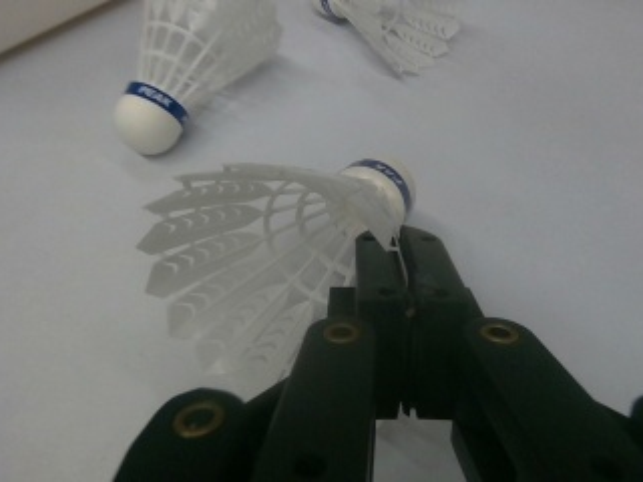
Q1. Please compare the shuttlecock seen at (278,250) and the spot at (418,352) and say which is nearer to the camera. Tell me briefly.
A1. Going with the spot at (418,352).

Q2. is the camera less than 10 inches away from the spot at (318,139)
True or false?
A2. true

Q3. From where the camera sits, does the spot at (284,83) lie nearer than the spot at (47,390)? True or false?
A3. false

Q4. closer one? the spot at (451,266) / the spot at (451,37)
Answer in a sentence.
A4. That would be the spot at (451,266).

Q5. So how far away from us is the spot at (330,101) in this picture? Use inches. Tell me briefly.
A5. 8.3 inches.

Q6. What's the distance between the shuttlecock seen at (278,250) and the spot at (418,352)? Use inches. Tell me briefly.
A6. Close to 3.1 inches.

